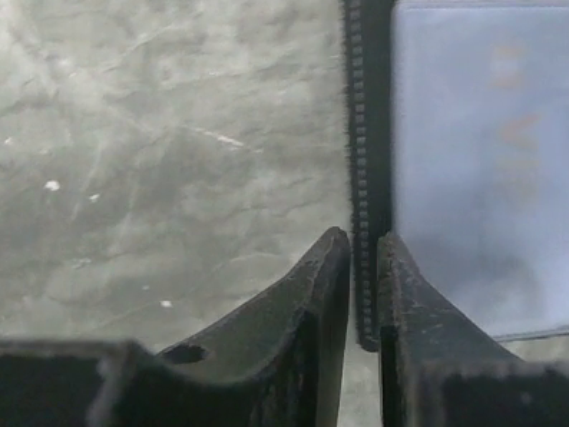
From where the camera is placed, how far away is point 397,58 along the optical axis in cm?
15.6

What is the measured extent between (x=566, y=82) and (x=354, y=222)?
0.069 meters

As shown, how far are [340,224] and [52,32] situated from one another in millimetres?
89

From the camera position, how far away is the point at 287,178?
0.173 m

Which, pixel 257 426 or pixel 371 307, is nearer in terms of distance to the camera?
pixel 257 426

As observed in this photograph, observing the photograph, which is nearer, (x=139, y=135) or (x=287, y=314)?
(x=287, y=314)

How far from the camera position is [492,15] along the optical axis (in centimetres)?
15.0

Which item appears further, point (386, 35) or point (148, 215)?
point (148, 215)

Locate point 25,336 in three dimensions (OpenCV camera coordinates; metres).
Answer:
(-0.072, 0.034, 0.192)

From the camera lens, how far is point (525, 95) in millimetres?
155

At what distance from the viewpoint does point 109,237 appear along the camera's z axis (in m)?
0.181

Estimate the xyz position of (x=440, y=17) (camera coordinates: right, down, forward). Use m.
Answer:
(0.040, -0.050, 0.152)

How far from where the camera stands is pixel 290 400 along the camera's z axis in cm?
6.8

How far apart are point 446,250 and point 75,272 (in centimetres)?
10.3

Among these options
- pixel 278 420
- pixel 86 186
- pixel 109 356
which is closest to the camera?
pixel 109 356

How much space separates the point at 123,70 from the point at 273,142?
4.2 centimetres

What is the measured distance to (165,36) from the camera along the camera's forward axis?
16.3 centimetres

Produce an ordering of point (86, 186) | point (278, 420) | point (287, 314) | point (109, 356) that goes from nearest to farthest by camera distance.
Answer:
point (109, 356)
point (278, 420)
point (287, 314)
point (86, 186)

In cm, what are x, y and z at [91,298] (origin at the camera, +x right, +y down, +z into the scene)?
(-5.3, 2.4, 18.7)

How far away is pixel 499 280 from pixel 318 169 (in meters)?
0.060

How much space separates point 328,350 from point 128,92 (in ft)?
0.309

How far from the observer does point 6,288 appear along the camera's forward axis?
0.187 meters

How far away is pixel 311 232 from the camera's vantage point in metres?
0.177
